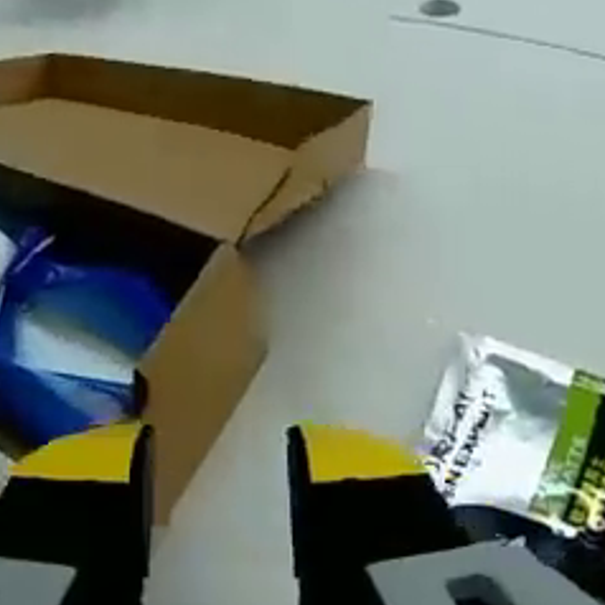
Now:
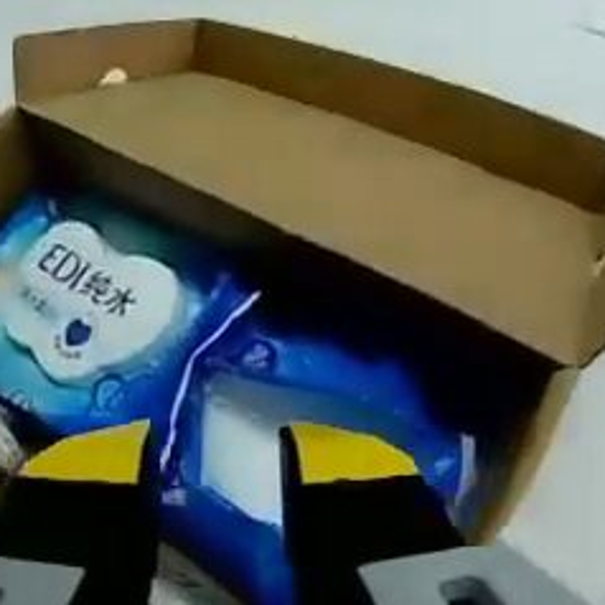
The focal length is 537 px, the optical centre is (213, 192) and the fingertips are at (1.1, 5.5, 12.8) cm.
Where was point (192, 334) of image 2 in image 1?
[7, 269]
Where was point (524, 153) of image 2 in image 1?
[275, 118]
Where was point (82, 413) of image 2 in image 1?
out of view
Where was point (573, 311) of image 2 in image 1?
[251, 209]
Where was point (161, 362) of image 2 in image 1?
out of view
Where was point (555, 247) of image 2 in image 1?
[262, 174]
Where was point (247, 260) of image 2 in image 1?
[49, 216]
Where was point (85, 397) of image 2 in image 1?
out of view
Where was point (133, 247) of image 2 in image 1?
out of view
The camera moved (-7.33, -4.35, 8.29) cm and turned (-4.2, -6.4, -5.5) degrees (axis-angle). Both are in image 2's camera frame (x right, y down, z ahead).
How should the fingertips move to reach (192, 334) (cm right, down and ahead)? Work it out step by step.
In image 1: (7, 269)
Lens distortion: large, but it mostly cancels out here
Without the rotation = (7, 269) rotated by (4.2, 6.4, 5.5) degrees = (70, 211)
Disparity in y = 211 - 334 = -123 px
Pixels from centre = 211 - 192 = 19 px
Depth = (focal length * move down - pixels from centre * move ahead) / disparity = (537 * (-4.35) - 19 * 8.29) / (-123) = (-2335.95 - 157.51) / (-123) = -2493.46 / (-123) = 20.3 cm
Right of the camera = (x - centre x) * depth / focal length = (192 - 213) * 20.3 / 537 = -0.8 cm
Down from the camera = (y - centre y) * depth / focal length = (334 - 192) * 20.3 / 537 = 5.4 cm
From the fingertips = (right, down, depth) - fingertips = (-0.8, 5.4, 20.3) - (1.1, 5.5, 12.8) = (-1.9, -0.1, 7.5) cm
Between the fingers? no
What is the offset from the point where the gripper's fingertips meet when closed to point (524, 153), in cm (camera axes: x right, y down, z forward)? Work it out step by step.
In image 1: (275, 118)
Lens distortion: too large to triangulate
Depth ≈ 25.1 cm
Right of the camera ≈ 16.6 cm
Down from the camera ≈ -2.0 cm
From the fingertips = (right, down, depth) - fingertips = (16.6, -2.0, 25.1) - (1.1, 5.5, 12.8) = (15.5, -7.5, 12.3) cm
Between the fingers? no
